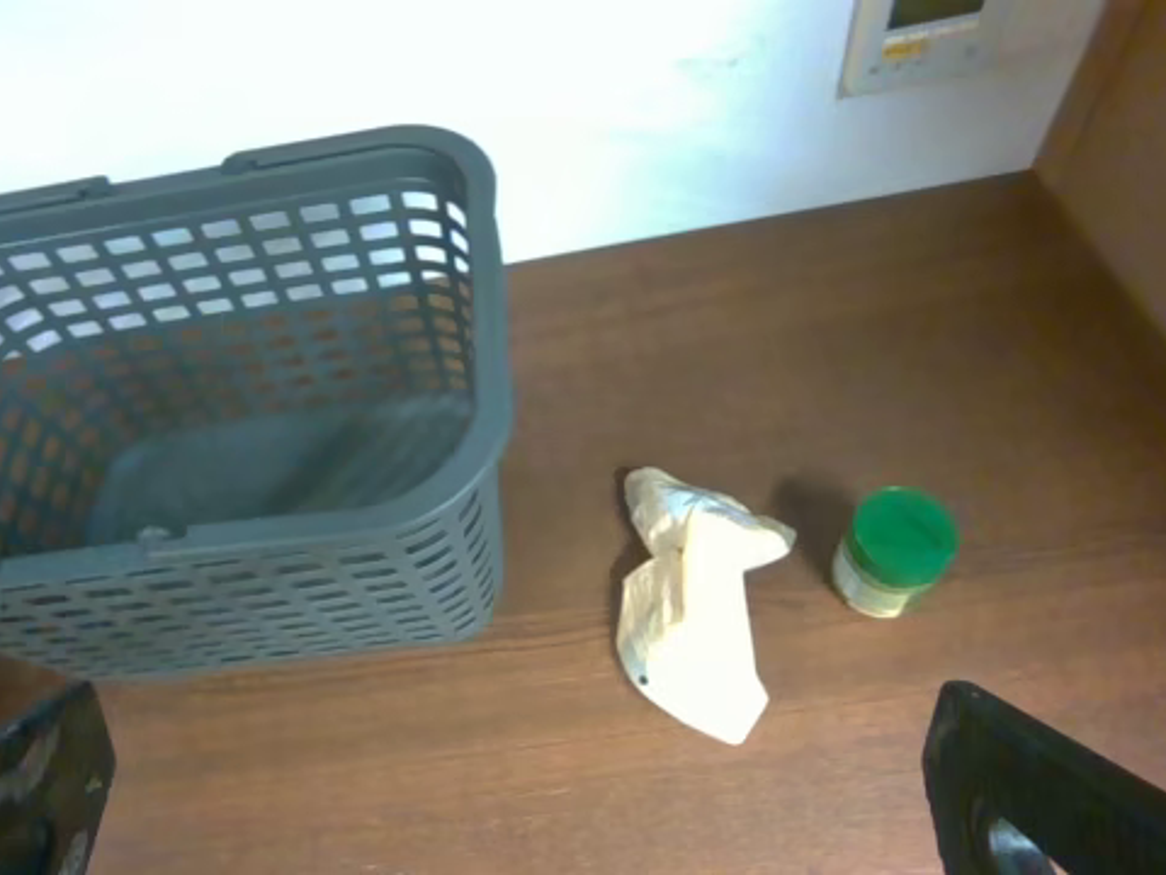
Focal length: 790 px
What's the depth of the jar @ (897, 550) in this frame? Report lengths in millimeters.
Looks like 516mm.
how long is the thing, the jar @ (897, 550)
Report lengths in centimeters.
Around 9.7cm, longest side.
